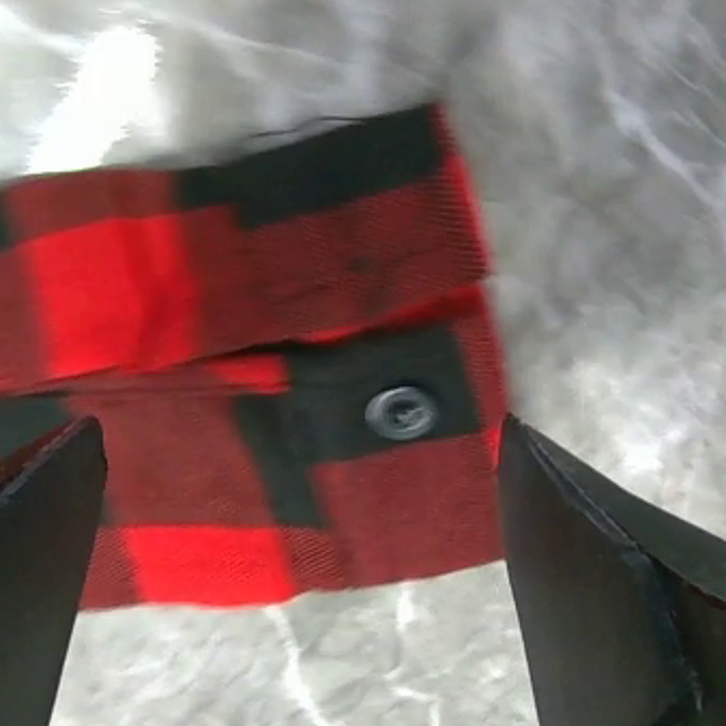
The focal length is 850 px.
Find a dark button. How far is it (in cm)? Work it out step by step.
Location: (400, 409)
Edges: (366, 413), (439, 413)
Span in pixels = 439 − 366 = 73 px
Actual span ≈ 1.4 cm
Distance = focal length × actual span / span in pixels = 850 × 1.4 / 73 = 16.3 cm
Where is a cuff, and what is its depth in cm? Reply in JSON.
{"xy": [267, 387], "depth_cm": 16.2}
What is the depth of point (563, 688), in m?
0.106
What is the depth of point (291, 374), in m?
0.161
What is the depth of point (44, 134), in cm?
14.8
